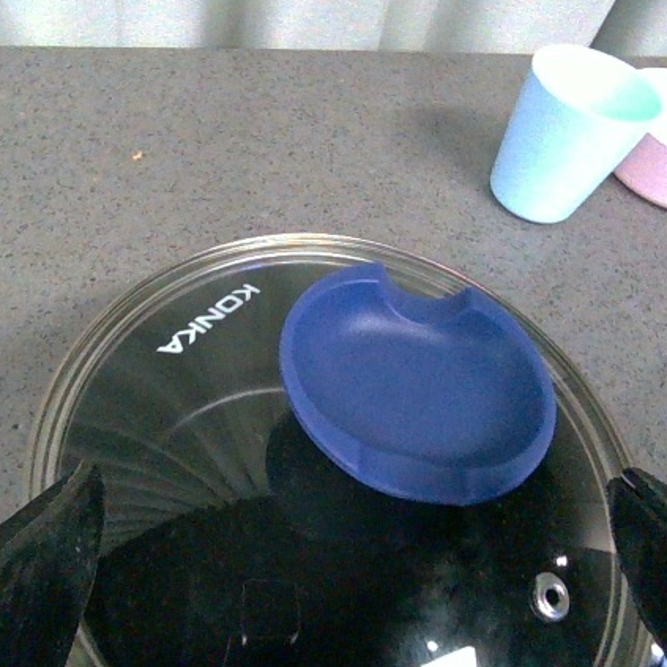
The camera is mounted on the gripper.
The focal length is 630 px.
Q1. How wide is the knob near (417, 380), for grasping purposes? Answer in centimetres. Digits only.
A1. 5.8

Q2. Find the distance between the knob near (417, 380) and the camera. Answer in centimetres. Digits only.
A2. 13.8

